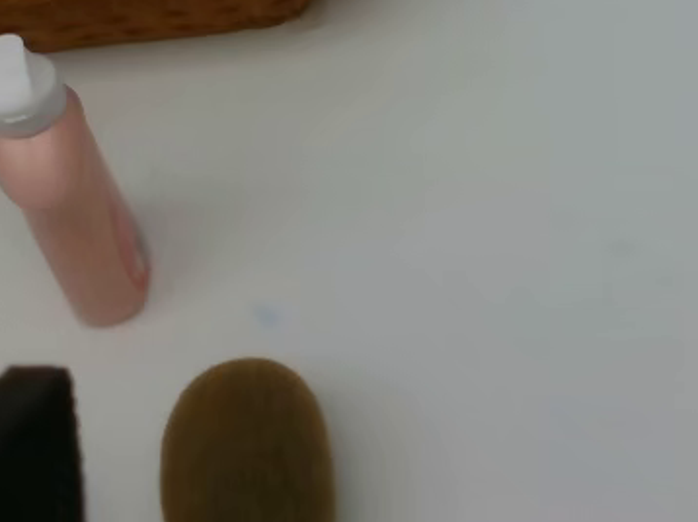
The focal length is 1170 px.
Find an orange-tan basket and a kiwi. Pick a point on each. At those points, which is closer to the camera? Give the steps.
Orange-tan basket: pixel (57, 0), depth ≈ 49.3 cm
Kiwi: pixel (244, 466), depth ≈ 36.6 cm
Compare the depths: 36.6 < 49.3
Closer to the camera: kiwi
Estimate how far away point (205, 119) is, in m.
0.510
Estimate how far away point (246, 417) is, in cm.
37.8
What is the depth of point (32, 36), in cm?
52.5
